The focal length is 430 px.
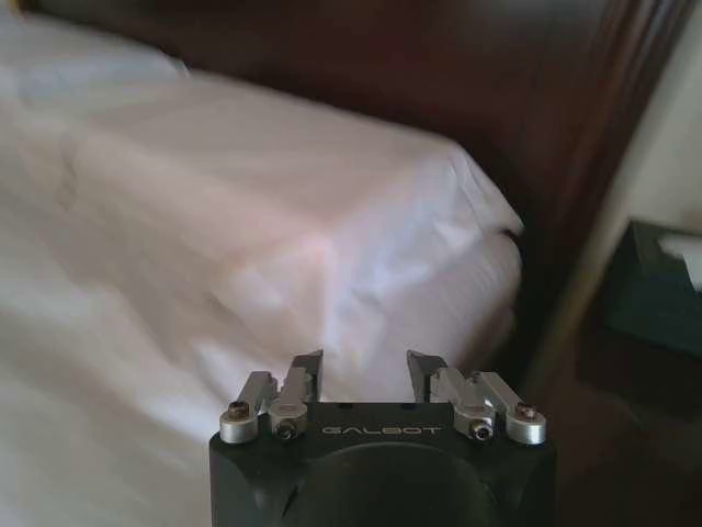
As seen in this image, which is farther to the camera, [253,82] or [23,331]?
[253,82]

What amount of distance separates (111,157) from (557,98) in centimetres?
66.2

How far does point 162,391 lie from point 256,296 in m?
0.13

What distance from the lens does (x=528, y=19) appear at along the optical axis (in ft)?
1.96

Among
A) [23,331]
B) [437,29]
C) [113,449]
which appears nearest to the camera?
[113,449]

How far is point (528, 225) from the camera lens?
2.436 feet

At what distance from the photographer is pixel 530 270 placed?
773 millimetres

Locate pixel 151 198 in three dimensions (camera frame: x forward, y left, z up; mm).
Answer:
(574, 260, 93)

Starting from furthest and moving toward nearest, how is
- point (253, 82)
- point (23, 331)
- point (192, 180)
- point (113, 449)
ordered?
point (253, 82)
point (192, 180)
point (23, 331)
point (113, 449)

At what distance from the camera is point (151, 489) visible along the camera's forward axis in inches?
13.24

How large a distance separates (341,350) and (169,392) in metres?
0.17

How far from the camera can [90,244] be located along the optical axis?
2.038ft

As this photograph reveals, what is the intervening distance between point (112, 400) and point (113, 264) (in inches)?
9.58

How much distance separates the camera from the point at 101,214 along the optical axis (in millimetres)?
646

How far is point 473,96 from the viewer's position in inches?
27.08

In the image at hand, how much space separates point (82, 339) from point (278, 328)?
8.56 inches

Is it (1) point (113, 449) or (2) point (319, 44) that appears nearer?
(1) point (113, 449)

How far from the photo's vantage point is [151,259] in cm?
58.3

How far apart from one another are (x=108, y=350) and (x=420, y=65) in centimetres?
62.9

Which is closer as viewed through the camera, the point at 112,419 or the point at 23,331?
the point at 112,419

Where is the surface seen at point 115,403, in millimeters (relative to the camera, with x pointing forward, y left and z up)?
(399, 215, -128)

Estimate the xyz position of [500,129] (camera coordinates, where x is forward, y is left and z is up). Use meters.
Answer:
(0.685, -0.249, 0.221)

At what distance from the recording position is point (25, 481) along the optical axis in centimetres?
33.4
